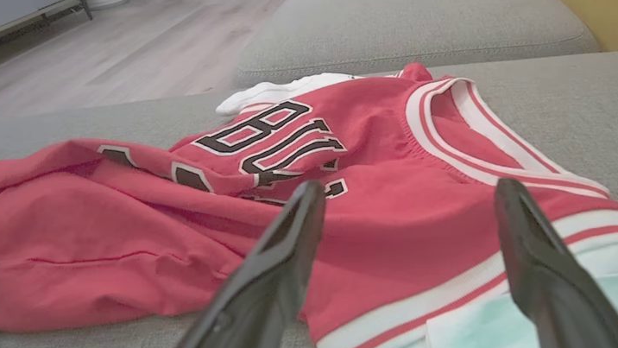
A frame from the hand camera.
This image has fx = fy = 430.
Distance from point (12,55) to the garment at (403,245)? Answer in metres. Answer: Approx. 2.854 metres
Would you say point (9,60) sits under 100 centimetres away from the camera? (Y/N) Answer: N
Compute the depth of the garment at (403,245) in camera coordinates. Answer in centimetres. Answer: Approx. 19.0 centimetres
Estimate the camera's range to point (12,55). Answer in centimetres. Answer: Approx. 249.9 centimetres
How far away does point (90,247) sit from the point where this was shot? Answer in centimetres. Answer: Approx. 23.7 centimetres
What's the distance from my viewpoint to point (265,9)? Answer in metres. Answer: Approx. 2.462 metres
